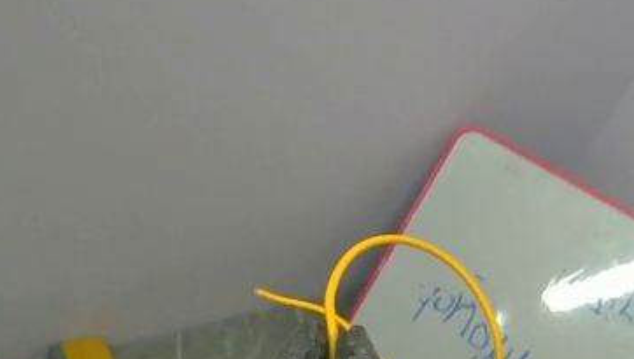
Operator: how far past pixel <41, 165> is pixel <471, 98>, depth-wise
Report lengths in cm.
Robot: 20.7 centimetres
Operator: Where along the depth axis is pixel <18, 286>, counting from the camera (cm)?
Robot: 66.6 centimetres
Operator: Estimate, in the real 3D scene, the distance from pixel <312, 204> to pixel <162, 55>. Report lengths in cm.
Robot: 26.4 centimetres
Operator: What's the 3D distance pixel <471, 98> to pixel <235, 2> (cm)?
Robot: 31.7 centimetres
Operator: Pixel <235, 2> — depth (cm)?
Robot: 58.5 centimetres
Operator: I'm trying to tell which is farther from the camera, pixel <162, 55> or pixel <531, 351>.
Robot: Pixel <531, 351>
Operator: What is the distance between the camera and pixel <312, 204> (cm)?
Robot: 79.2 centimetres
